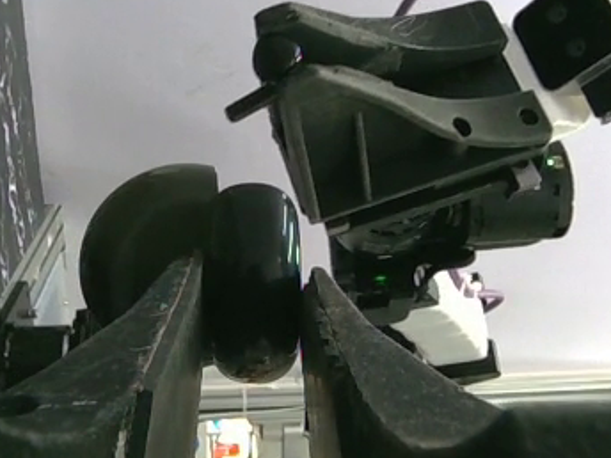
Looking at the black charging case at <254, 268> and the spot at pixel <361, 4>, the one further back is the spot at pixel <361, 4>.
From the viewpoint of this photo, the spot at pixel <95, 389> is 8 centimetres away.
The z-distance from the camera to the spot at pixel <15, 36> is 70 centimetres.
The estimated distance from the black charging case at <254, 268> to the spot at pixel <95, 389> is 6 centimetres.
